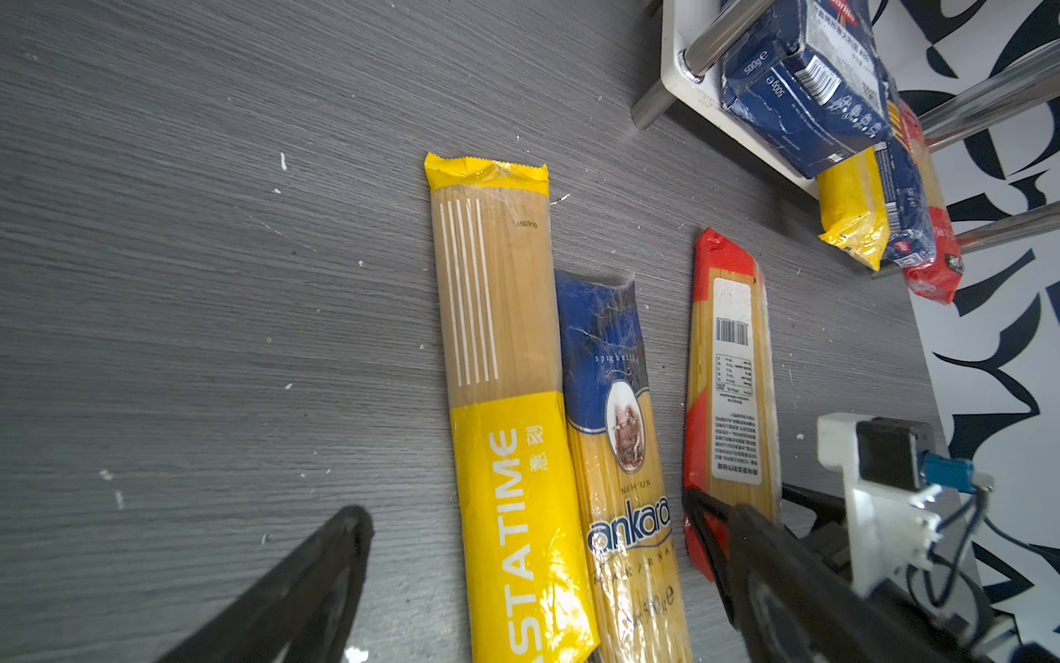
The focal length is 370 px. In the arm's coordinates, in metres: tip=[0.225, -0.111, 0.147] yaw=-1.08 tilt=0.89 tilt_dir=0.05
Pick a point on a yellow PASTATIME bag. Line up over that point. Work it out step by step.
Yellow PASTATIME bag: at (524, 548)
Spot straight below the gripper: (427, 482)
Error right in the picture ≈ 0.043 m
Error up in the picture ≈ -0.028 m
Picture right, in the arm's axes = (cos(yaw), sin(yaw)) = (cos(-1.08), sin(-1.08)) = (0.471, -0.882)
Picture up, in the arm's axes = (-sin(yaw), cos(yaw)) = (0.882, 0.471)
Move = error right × picture right + error up × picture up = 0.043 × (0.471, -0.882) + (-0.028) × (0.882, 0.471) = (-0.004, -0.051) m
New position = tip + move = (0.225, -0.111) + (-0.004, -0.051) = (0.221, -0.162) m
Length of the move = √((-0.004)² + (-0.051)²) = 0.051 m
Already lined up (within 0.02 m)? 0.051 ≥ 0.02, so no
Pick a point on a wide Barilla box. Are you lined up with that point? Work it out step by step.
Wide Barilla box: at (800, 67)
Spot straight below the gripper: (427, 482)
Error right in the picture ≈ 0.230 m
Error up in the picture ≈ 0.276 m
Picture right, in the arm's axes = (cos(yaw), sin(yaw)) = (cos(-1.08), sin(-1.08)) = (0.471, -0.882)
Picture up, in the arm's axes = (-sin(yaw), cos(yaw)) = (0.882, 0.471)
Move = error right × picture right + error up × picture up = 0.230 × (0.471, -0.882) + 0.276 × (0.882, 0.471) = (0.352, -0.073) m
New position = tip + move = (0.225, -0.111) + (0.352, -0.073) = (0.577, -0.184) m
Length of the move = √(0.352² + (-0.073)²) = 0.359 m
Lined up (within 0.02 m)? 0.359 ≥ 0.02, so no
